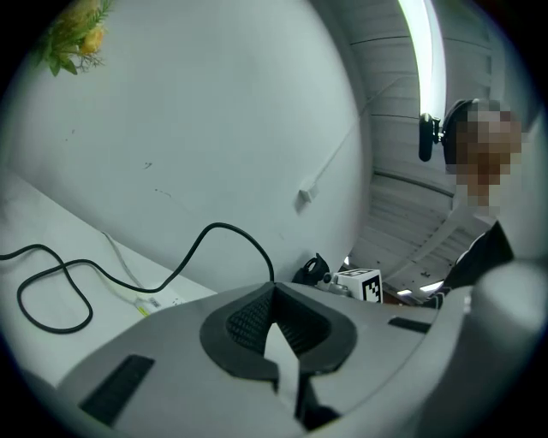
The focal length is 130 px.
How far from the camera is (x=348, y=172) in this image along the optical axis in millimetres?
935

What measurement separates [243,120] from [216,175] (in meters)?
0.202

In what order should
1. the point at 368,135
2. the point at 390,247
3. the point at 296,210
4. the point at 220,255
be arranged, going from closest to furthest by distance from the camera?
the point at 220,255 < the point at 296,210 < the point at 368,135 < the point at 390,247

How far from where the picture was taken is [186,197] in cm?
33.1

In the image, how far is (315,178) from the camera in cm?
67.4

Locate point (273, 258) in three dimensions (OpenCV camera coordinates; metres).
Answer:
(-0.008, 0.220, 0.693)

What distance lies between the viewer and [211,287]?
484 millimetres

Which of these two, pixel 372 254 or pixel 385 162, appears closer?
pixel 385 162

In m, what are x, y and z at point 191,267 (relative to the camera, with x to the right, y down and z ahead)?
(-0.299, 0.174, 0.401)

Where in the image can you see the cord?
(199, 240)

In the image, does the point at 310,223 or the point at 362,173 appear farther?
the point at 362,173

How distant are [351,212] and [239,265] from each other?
129.3cm

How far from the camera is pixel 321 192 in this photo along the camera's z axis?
76.7cm

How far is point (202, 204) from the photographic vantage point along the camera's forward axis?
371 millimetres

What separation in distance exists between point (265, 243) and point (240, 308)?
547 millimetres

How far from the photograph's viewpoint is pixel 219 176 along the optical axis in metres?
0.375

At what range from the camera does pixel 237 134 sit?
14.09 inches

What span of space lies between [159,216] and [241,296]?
0.375 metres
